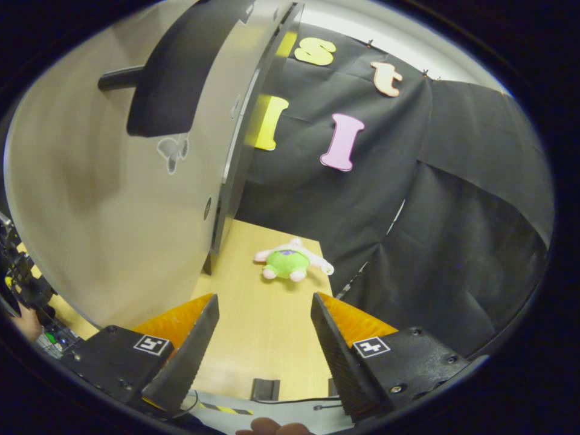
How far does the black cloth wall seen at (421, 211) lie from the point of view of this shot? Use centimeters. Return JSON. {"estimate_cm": 64.8}
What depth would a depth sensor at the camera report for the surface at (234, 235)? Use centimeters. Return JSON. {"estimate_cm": 60.6}
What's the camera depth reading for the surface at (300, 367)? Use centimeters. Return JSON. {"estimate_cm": 28.3}
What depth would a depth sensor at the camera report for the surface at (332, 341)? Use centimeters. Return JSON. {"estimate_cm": 8.4}
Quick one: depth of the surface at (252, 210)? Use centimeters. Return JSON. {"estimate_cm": 72.2}
